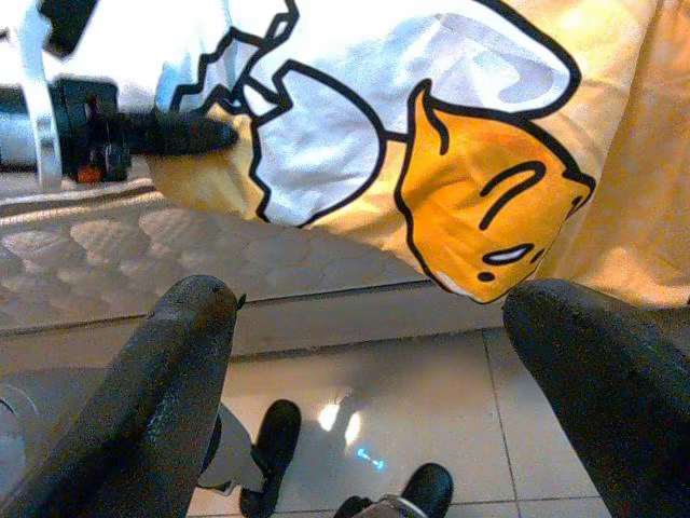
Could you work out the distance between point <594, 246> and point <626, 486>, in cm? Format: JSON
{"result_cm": 34.2}
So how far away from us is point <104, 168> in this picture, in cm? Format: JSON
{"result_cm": 26.8}
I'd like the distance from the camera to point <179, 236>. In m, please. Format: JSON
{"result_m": 0.396}
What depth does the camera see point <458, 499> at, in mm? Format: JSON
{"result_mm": 655}
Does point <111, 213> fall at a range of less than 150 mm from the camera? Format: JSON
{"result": false}
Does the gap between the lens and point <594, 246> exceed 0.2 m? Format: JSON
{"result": true}
